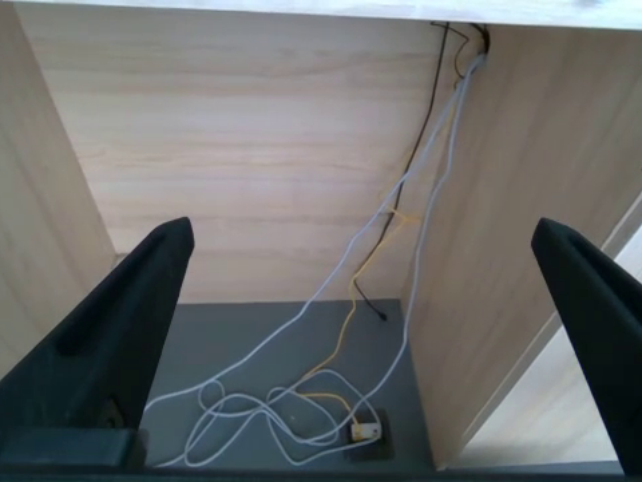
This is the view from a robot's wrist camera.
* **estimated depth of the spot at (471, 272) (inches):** 30.4
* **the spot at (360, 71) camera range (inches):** 30.8
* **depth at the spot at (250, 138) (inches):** 34.0
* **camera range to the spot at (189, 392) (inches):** 41.0
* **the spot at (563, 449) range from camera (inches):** 33.5
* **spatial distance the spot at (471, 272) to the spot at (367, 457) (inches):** 19.2
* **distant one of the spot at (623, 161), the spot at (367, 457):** spot at (367, 457)
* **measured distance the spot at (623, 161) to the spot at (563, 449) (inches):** 26.0
